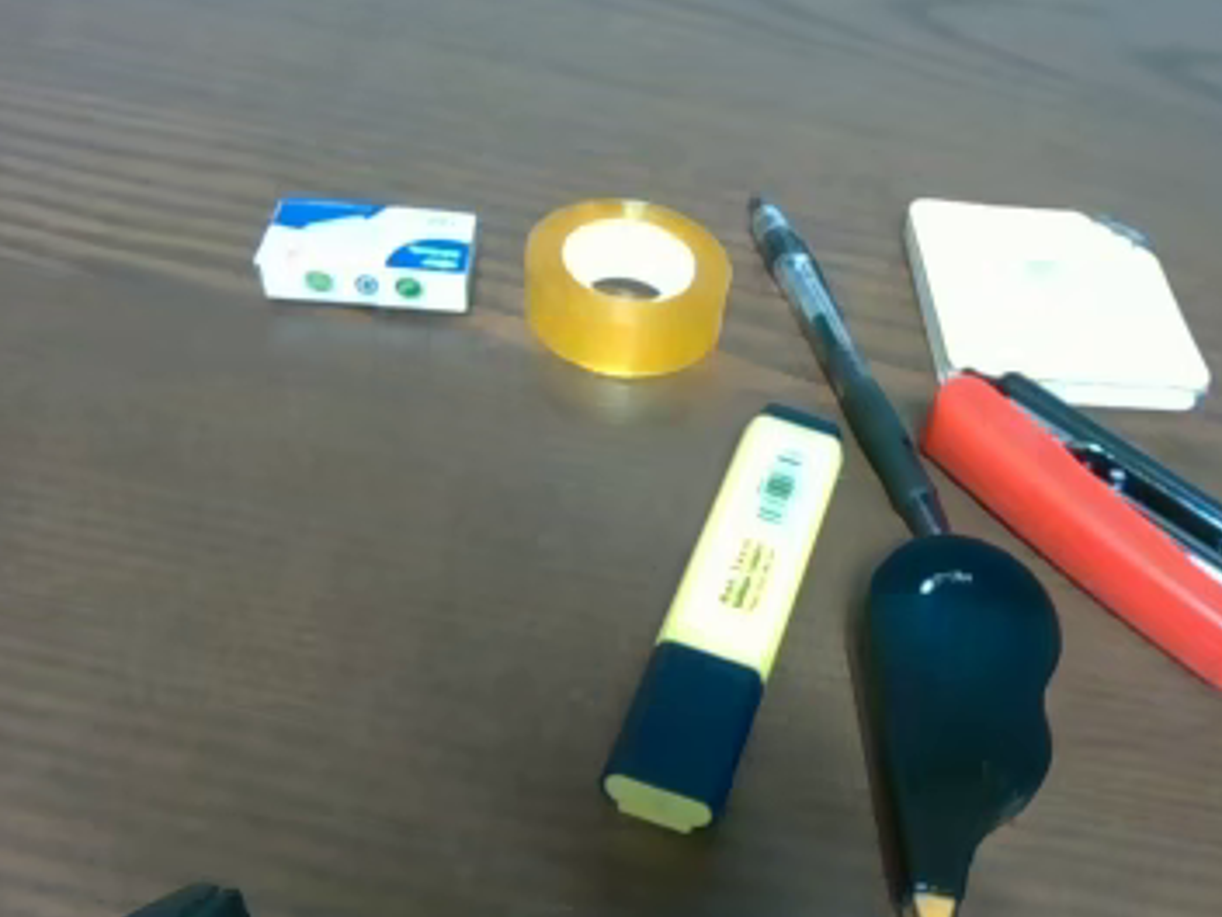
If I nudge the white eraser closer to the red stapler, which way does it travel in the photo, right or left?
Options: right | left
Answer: right
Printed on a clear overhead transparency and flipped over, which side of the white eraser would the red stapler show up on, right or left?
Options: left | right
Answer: left
